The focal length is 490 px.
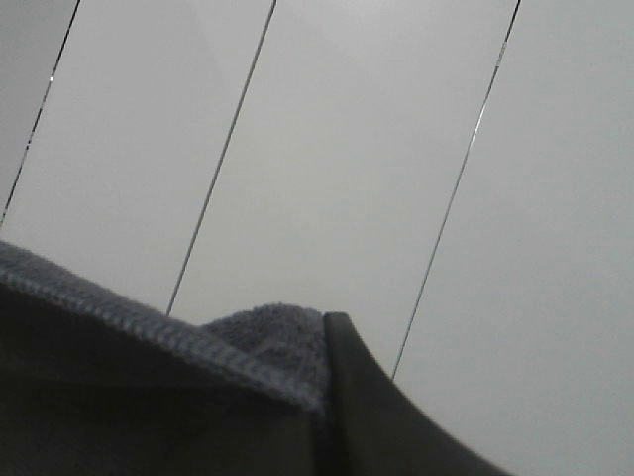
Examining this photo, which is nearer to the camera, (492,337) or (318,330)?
(318,330)

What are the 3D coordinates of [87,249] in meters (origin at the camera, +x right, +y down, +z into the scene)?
(-0.390, 0.048, 0.849)

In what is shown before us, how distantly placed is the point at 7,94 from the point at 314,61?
519 millimetres

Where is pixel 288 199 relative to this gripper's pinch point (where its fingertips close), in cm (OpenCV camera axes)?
(-4.7, -6.7, 69.8)

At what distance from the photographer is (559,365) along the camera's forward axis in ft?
2.601

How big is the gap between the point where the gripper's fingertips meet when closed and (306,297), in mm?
707

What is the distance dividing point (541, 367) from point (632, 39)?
533mm

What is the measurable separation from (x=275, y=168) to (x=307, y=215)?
95 mm

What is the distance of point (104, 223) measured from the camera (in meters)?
0.845

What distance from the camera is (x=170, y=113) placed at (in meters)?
0.825

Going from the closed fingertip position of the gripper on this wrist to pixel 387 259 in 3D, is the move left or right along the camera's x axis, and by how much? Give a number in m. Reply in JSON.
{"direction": "right", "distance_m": 0.115}

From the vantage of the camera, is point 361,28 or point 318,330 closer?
point 318,330

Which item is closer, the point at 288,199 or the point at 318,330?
the point at 318,330

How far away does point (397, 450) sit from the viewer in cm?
6.5

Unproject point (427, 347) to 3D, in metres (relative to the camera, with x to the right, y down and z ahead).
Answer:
(0.180, 0.206, 0.811)

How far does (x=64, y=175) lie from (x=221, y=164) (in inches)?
10.53

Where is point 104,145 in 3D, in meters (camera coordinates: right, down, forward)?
(-0.356, -0.127, 0.836)

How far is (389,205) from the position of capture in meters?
0.808

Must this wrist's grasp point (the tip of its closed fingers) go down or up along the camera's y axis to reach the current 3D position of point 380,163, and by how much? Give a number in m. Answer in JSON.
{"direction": "up", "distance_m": 0.126}

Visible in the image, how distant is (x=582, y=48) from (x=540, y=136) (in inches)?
5.91

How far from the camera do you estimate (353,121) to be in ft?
2.650

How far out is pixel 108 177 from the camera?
839 mm

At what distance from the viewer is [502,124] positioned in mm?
793

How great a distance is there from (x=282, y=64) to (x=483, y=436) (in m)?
0.683

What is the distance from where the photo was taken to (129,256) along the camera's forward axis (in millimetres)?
843
